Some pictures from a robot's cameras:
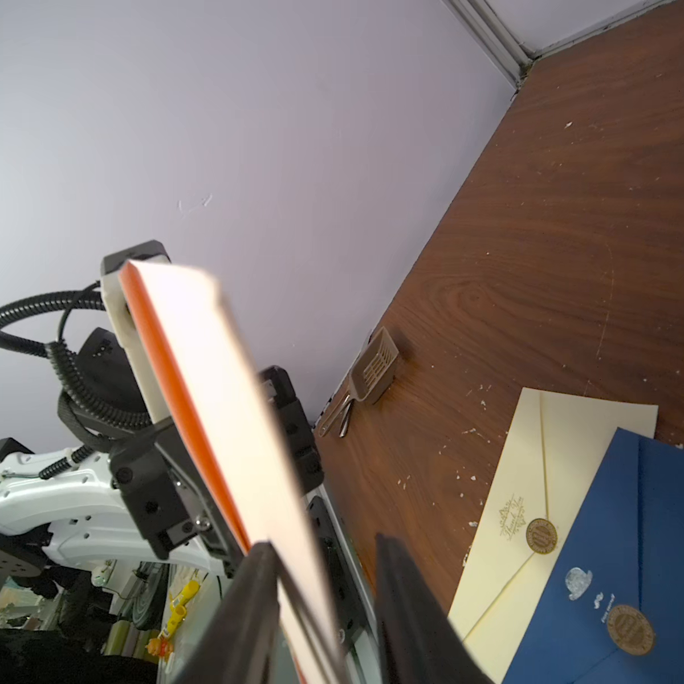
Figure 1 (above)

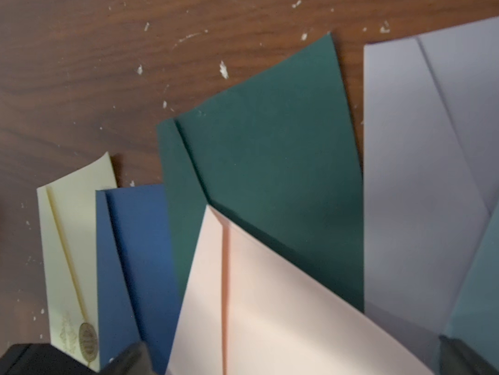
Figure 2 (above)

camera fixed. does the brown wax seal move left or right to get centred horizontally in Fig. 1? left
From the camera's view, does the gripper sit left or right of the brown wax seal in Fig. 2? right
